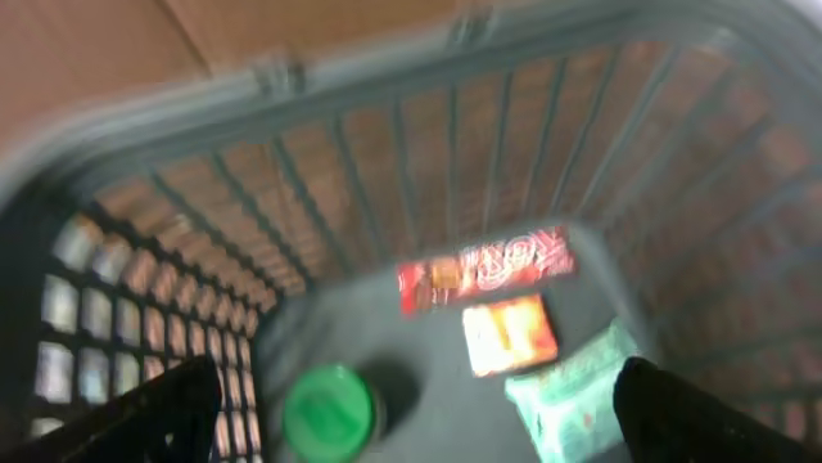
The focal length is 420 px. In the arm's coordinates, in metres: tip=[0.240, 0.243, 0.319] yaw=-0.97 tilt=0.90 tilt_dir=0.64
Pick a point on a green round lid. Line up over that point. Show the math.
Green round lid: at (329, 410)
Spot straight below the gripper: (424, 415)
Error right in the image ≈ -0.067 m
Error up in the image ≈ 0.000 m
Image right, in the arm's axes = (cos(yaw), sin(yaw)) = (cos(-0.97), sin(-0.97)) = (0.565, -0.825)
Image up, in the arm's axes = (-sin(yaw), cos(yaw)) = (0.825, 0.565)
Move = error right * image right + error up * image up = -0.067 * (0.565, -0.825) + 0.000 * (0.825, 0.565) = (-0.038, 0.055) m
Goal = tip + move = (0.240, 0.243) + (-0.038, 0.055) = (0.202, 0.298) m
Length of the move = sqrt((-0.038)^2 + 0.055^2) = 0.067 m
Lined up to begin with (within 0.02 m)? 0.067 >= 0.02, so no
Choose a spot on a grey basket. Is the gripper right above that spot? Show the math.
Grey basket: at (384, 79)
Spot straight below the gripper: (424, 415)
Error right in the image ≈ -0.019 m
Error up in the image ≈ 0.160 m
Image right, in the arm's axes = (cos(yaw), sin(yaw)) = (cos(-0.97), sin(-0.97)) = (0.565, -0.825)
Image up, in the arm's axes = (-sin(yaw), cos(yaw)) = (0.825, 0.565)
Move = error right * image right + error up * image up = -0.019 * (0.565, -0.825) + 0.160 * (0.825, 0.565) = (0.121, 0.106) m
Goal = tip + move = (0.240, 0.243) + (0.121, 0.106) = (0.361, 0.349) m
Length of the move = sqrt(0.121^2 + 0.106^2) = 0.161 m
Lined up (within 0.02 m)? 0.161 >= 0.02, so no
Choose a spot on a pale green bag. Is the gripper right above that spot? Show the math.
Pale green bag: at (564, 401)
Spot straight below the gripper: (424, 415)
Error right in the image ≈ 0.114 m
Error up in the image ≈ 0.010 m
Image right, in the arm's axes = (cos(yaw), sin(yaw)) = (cos(-0.97), sin(-0.97)) = (0.565, -0.825)
Image up, in the arm's axes = (-sin(yaw), cos(yaw)) = (0.825, 0.565)
Move = error right * image right + error up * image up = 0.114 * (0.565, -0.825) + 0.010 * (0.825, 0.565) = (0.073, -0.088) m
Goal = tip + move = (0.240, 0.243) + (0.073, -0.088) = (0.313, 0.155) m
Length of the move = sqrt(0.073^2 + (-0.088)^2) = 0.114 m
Lined up (within 0.02 m)? 0.114 >= 0.02, so no
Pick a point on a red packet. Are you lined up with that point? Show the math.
Red packet: at (484, 268)
Spot straight below the gripper: (424, 415)
Error right in the image ≈ 0.058 m
Error up in the image ≈ 0.132 m
Image right, in the arm's axes = (cos(yaw), sin(yaw)) = (cos(-0.97), sin(-0.97)) = (0.565, -0.825)
Image up, in the arm's axes = (-sin(yaw), cos(yaw)) = (0.825, 0.565)
Move = error right * image right + error up * image up = 0.058 * (0.565, -0.825) + 0.132 * (0.825, 0.565) = (0.142, 0.027) m
Goal = tip + move = (0.240, 0.243) + (0.142, 0.027) = (0.382, 0.270) m
Length of the move = sqrt(0.142^2 + 0.027^2) = 0.145 m
Lined up (within 0.02 m)? 0.145 >= 0.02, so no
